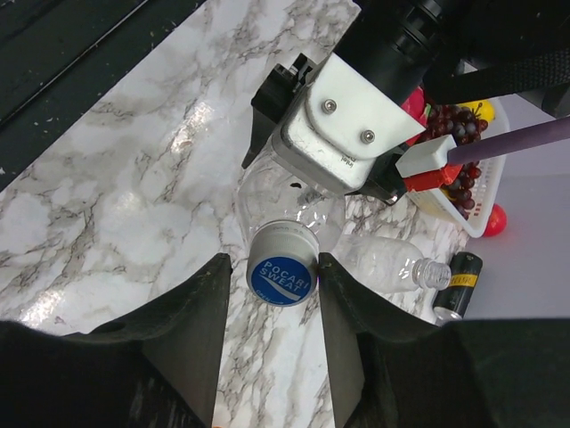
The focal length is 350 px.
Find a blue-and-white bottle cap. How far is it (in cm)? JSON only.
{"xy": [283, 253], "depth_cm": 13.4}
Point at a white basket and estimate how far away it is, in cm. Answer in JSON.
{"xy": [432, 201], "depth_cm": 58.6}
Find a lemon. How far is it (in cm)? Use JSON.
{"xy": [484, 111], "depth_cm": 60.8}
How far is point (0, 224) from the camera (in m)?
0.302
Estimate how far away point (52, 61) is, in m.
0.323
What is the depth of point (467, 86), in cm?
17.2
